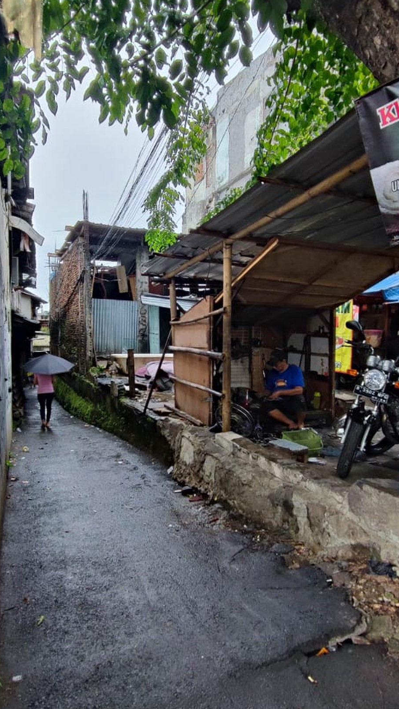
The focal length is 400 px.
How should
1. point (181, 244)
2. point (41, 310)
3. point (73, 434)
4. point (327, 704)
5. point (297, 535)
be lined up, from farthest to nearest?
point (41, 310) > point (73, 434) > point (181, 244) > point (297, 535) > point (327, 704)

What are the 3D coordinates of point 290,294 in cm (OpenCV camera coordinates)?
(140, -92, 624)

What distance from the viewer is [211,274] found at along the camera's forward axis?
7046mm

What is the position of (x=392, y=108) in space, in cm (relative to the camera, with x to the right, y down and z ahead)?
(102, -130, 213)

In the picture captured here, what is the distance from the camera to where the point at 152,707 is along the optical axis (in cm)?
188

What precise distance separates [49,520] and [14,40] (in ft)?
13.1

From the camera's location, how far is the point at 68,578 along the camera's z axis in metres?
3.01

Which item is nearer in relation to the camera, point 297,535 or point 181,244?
point 297,535

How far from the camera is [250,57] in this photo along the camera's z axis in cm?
290

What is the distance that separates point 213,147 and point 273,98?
1630cm

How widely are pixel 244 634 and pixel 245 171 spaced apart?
17327mm

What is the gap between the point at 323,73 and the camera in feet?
13.7

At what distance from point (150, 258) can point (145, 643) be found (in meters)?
14.3

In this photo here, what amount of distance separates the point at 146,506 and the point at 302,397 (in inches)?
131

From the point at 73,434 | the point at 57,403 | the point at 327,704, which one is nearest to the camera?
the point at 327,704

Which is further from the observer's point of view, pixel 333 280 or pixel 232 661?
pixel 333 280

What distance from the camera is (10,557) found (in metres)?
3.36

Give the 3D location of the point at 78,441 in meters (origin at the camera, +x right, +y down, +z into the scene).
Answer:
(-2.56, 1.83, 8.55)

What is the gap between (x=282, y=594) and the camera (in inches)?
109

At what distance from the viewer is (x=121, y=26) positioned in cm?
279

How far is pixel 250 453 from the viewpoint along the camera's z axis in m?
4.16

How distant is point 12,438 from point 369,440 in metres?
7.07

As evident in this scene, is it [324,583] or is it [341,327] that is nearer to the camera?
[324,583]
